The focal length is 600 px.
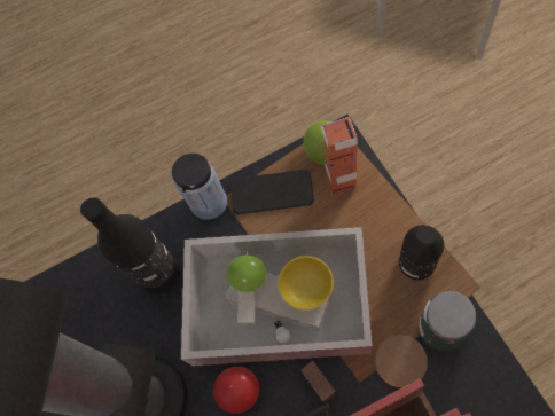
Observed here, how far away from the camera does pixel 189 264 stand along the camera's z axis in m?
1.010

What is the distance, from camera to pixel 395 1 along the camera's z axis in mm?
2295

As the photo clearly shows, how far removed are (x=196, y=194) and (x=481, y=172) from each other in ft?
4.175

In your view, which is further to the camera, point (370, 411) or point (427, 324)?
point (427, 324)

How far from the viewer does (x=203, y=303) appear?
105.6cm

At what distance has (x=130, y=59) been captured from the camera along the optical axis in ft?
7.607

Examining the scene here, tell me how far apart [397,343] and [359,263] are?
0.153 metres

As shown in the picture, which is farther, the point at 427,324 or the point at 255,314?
the point at 255,314

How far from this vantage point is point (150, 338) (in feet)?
3.432

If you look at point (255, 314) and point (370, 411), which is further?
point (255, 314)

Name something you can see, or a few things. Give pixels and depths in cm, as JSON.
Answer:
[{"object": "jar", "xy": [198, 186], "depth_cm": 99.7}, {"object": "bottle", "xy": [421, 251], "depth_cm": 93.1}, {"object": "coaster", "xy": [400, 361], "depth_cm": 97.5}]

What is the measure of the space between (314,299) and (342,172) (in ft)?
0.737

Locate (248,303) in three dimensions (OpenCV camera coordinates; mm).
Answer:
(-48, 157, 993)

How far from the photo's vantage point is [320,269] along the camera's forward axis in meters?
1.000

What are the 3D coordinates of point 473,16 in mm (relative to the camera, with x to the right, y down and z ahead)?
(739, -726, 2230)

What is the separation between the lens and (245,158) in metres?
2.099

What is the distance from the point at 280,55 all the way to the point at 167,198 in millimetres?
683

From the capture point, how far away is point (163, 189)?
208.8cm
